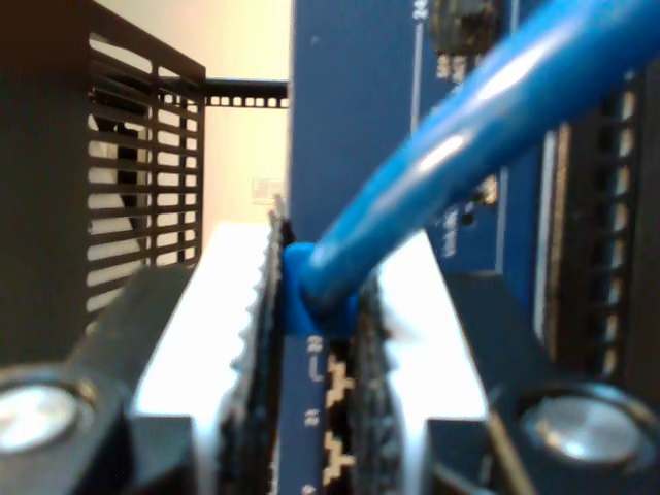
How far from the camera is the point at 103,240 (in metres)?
0.42

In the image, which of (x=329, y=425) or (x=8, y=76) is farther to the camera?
(x=8, y=76)

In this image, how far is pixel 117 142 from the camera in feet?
1.41

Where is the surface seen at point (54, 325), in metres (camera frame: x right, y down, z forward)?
(-0.167, 0.047, 0.372)

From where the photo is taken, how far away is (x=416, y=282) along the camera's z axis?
0.09 m

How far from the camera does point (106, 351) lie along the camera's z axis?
0.246 feet

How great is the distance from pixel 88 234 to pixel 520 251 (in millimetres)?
337

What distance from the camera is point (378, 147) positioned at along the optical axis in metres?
0.13

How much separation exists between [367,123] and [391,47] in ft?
0.05

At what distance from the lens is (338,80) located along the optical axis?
0.424ft

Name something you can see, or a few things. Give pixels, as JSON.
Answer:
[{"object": "thin bright blue cable", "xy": [454, 166]}]

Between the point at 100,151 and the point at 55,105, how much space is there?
54 millimetres

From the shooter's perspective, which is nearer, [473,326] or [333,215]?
[473,326]

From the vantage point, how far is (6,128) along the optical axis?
1.045 ft

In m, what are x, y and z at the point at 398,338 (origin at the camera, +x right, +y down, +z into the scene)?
(0.008, 0.012, 0.078)

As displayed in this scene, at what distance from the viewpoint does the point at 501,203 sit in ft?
0.41

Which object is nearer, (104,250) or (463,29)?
(463,29)
